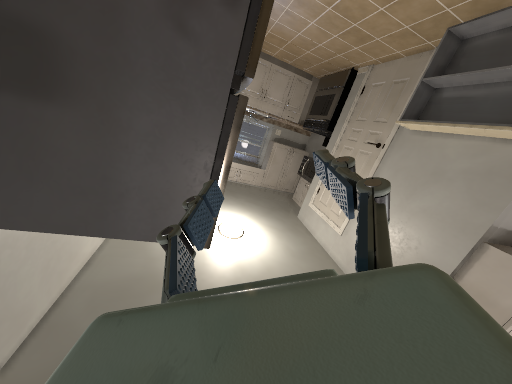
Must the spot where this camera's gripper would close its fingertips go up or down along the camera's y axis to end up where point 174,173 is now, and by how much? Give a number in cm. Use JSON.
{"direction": "up", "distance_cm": 5.9}

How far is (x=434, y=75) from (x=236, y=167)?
3.15 meters

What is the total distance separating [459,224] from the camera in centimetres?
135.9

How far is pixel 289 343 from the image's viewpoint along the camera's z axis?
1.35 inches

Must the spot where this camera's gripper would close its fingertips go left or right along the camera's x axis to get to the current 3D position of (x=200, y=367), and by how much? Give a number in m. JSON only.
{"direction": "left", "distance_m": 0.019}

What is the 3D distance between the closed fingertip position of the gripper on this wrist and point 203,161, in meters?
0.55

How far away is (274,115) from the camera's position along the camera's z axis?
135.38 inches

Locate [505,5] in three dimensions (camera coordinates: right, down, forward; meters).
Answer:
(1.592, -1.190, 1.174)

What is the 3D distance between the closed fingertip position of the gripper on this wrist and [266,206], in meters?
3.25

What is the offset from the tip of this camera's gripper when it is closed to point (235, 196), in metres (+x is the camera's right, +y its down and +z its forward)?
(-0.388, 0.091, 3.232)

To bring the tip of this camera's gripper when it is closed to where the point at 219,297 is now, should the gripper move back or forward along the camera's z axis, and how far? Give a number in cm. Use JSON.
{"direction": "back", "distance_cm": 12.2}

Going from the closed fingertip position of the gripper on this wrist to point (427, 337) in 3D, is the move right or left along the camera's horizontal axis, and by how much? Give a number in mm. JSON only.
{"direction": "right", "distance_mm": 19}

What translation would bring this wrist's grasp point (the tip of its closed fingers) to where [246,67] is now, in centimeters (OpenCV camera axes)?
(-3.9, -38.8, 41.5)

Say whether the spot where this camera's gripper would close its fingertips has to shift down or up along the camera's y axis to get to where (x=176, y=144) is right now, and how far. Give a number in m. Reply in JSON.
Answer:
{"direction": "up", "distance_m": 0.154}

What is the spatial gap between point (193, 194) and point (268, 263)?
1512mm

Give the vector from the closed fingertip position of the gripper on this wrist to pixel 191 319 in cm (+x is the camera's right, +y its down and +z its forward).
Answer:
(-2.4, 3.8, -12.6)

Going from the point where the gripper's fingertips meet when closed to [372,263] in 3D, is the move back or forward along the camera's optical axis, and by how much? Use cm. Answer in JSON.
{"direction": "back", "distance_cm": 10.4}

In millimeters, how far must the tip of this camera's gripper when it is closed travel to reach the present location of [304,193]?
3709

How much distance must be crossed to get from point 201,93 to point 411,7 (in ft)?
6.30

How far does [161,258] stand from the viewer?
1.61 meters
